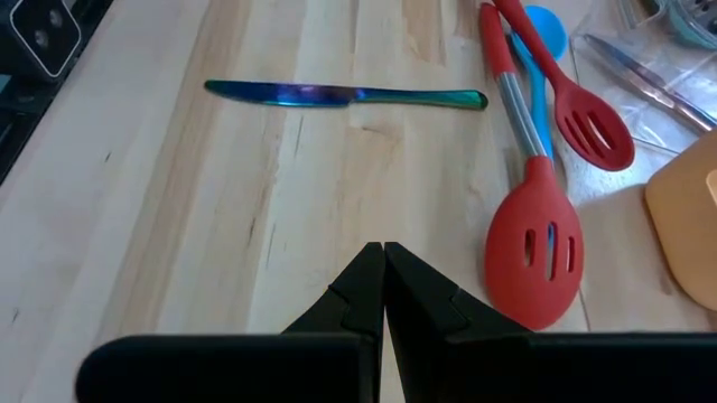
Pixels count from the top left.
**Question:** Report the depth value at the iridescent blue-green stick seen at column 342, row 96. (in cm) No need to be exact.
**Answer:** 28 cm.

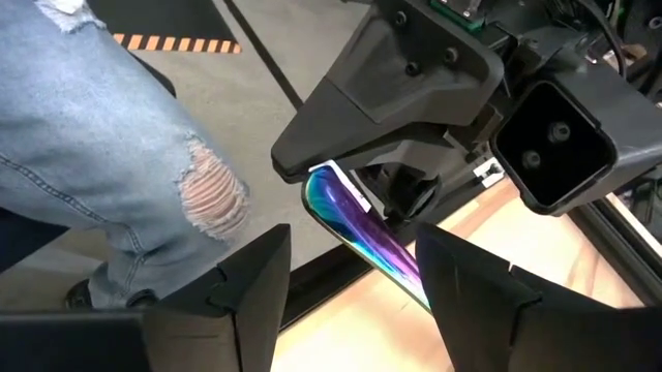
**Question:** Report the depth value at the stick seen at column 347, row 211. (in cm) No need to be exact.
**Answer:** 10 cm.

